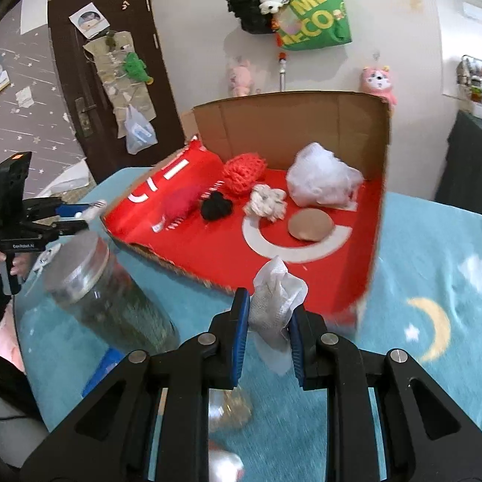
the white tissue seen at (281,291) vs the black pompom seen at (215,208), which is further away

The black pompom

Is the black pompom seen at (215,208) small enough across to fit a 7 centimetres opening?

Yep

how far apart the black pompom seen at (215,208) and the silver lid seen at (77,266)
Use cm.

20.9 centimetres

